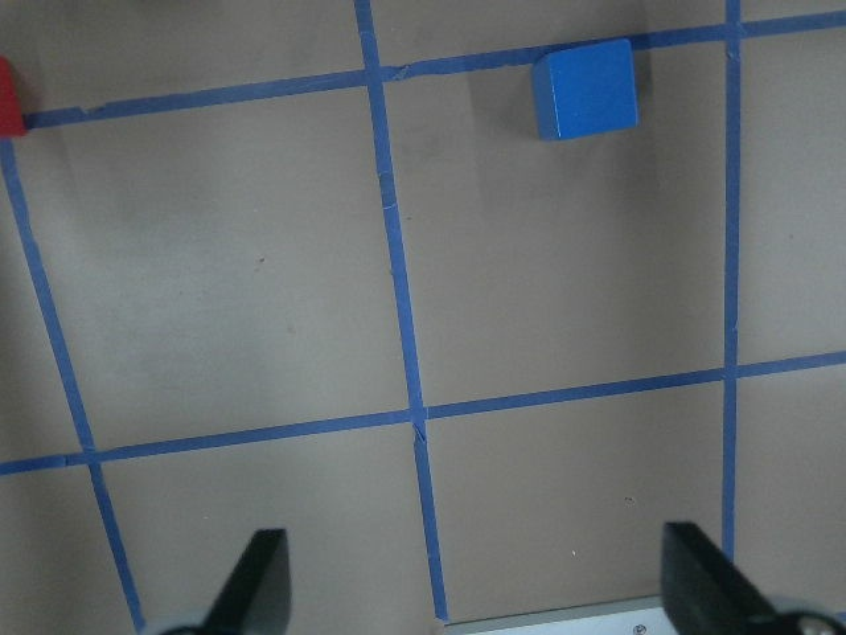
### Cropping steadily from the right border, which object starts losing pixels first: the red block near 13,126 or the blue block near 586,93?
The blue block.

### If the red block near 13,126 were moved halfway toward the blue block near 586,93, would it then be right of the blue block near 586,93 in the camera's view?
No.

